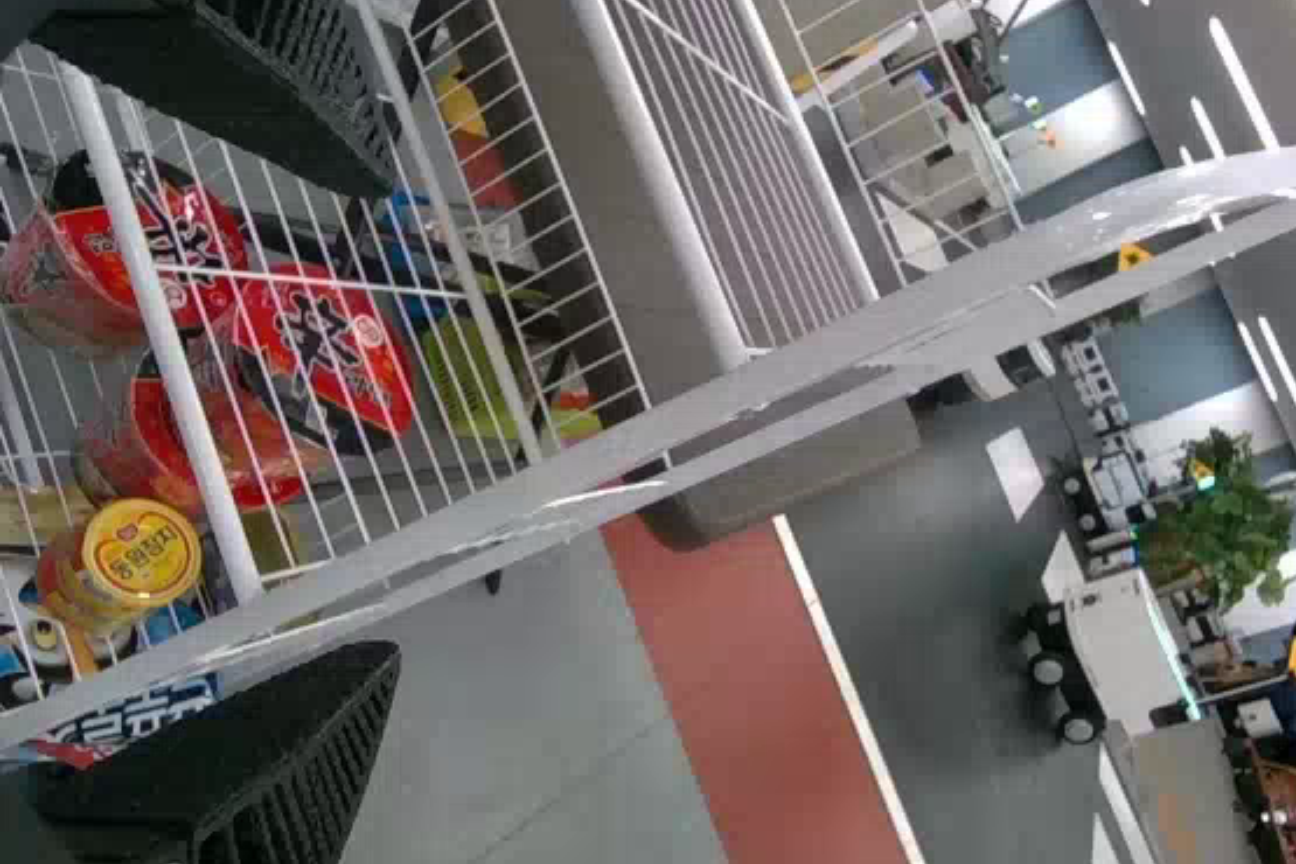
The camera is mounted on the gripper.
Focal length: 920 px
The true width of the yellow-lidded jar is 7.2 centimetres.
Along the camera's viewing axis, the yellow-lidded jar is 59.1 centimetres out.
